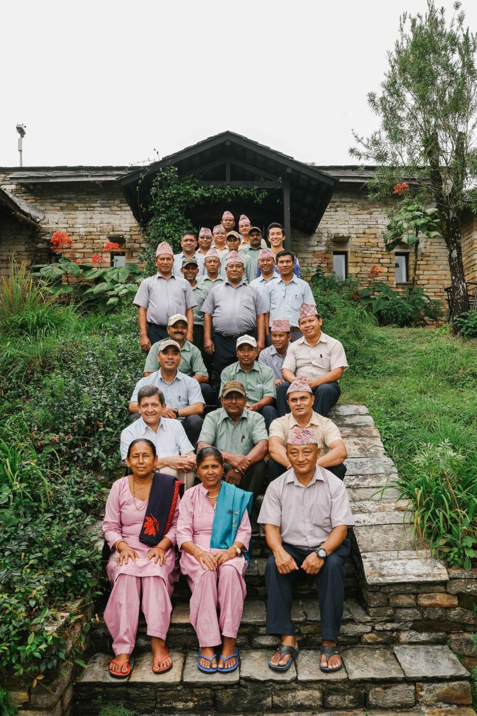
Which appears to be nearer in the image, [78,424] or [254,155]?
[78,424]

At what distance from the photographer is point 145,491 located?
3598 mm

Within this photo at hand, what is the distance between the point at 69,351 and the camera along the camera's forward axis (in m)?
6.21

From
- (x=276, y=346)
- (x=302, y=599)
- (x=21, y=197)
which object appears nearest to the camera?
(x=302, y=599)

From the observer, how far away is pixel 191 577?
334 cm

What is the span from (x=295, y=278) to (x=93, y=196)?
859 cm

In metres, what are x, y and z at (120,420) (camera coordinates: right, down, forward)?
(-1.11, 0.59, 4.82)

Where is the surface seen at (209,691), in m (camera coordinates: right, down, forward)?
(-0.17, 1.94, 3.00)

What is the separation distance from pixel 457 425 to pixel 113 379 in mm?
3457

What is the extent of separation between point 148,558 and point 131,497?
1.41ft

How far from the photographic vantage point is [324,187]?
1032cm

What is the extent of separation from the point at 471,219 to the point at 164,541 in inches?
465

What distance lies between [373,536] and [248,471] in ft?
3.45

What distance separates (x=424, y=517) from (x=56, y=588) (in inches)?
101

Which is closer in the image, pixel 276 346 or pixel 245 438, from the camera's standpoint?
pixel 245 438

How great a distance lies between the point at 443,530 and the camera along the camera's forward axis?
3.62 m

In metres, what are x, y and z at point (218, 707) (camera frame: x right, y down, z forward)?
(-0.12, 2.03, 3.00)

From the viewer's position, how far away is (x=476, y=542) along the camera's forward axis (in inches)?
140

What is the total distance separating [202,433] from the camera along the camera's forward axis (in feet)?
13.9

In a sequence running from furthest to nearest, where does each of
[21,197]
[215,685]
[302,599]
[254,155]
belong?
[21,197] > [254,155] > [302,599] > [215,685]

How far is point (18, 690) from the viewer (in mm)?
2803

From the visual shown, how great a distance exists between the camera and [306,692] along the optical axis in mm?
2998

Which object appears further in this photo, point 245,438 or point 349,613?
point 245,438
